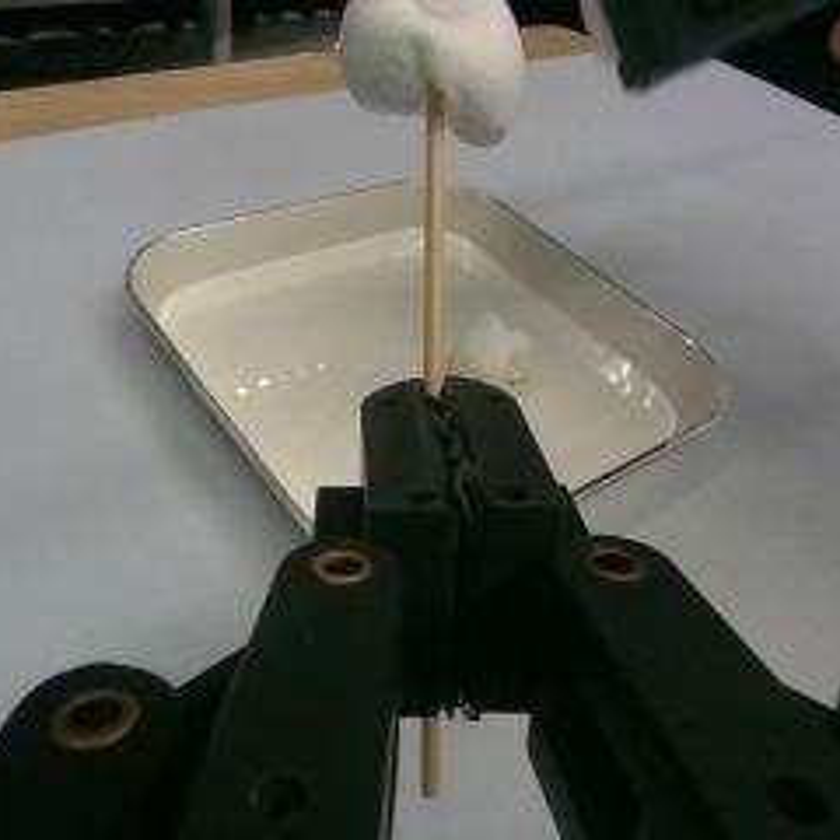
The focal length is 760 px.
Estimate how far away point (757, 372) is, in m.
0.272
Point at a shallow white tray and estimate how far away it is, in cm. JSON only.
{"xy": [274, 292], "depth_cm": 26.6}
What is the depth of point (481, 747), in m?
0.163
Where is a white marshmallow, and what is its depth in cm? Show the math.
Pixel: (414, 43)
Edges: (344, 73), (523, 73)
Apparent size = 523 - 344 = 179 px
Physical size ≈ 2.4 cm
Distance = focal length × physical size / apparent size = 760 × 2.4 / 179 = 10.2 cm
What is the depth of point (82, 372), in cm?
22.9
